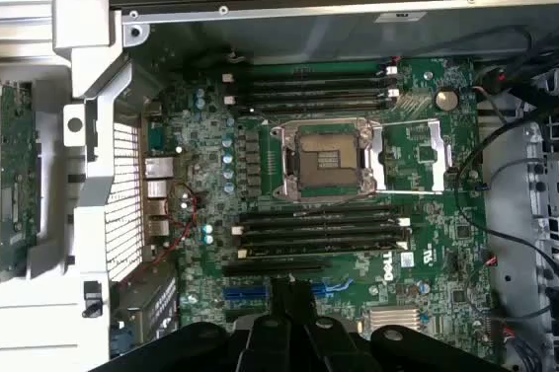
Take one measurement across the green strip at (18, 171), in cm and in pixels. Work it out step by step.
Real span ~ 16.3 cm
Opposite edges: (17, 275), (19, 83)
Apparent span = sqrt((19 - 17)**2 + (275 - 83)**2) = 192 px
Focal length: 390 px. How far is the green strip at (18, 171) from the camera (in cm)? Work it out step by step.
Distance = focal length * real span / apparent span = 390 * 16.3 / 192 = 33.1 cm
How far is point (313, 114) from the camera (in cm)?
36.0
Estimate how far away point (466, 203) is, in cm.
35.3
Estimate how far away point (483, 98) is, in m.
0.36
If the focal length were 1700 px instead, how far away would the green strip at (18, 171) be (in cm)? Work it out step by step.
Distance = focal length * real span / apparent span = 1700 * 16.3 / 192 = 144.3 cm
